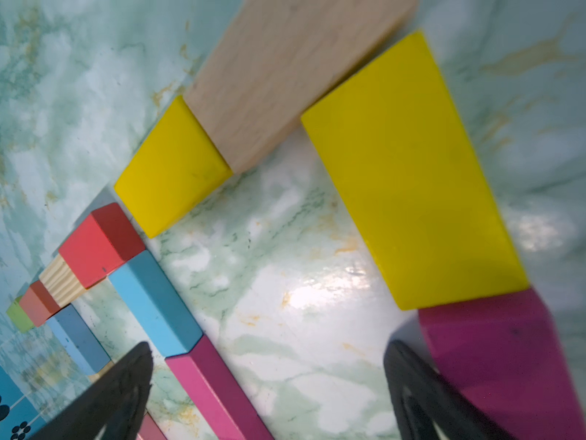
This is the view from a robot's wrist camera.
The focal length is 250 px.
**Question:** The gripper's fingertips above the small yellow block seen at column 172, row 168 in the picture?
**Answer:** no

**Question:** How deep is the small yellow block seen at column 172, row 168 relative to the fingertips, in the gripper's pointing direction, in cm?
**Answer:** ~2.5 centimetres

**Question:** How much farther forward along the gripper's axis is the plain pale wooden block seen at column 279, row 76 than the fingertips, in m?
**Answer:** ~0.011 metres

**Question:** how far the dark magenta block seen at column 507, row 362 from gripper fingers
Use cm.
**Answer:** ~7.1 centimetres

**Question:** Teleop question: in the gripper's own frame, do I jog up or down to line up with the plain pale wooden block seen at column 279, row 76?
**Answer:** up

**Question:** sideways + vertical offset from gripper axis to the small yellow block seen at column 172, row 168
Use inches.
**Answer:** left 1.4 inches, up 2.4 inches

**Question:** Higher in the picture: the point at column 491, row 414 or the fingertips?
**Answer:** the fingertips

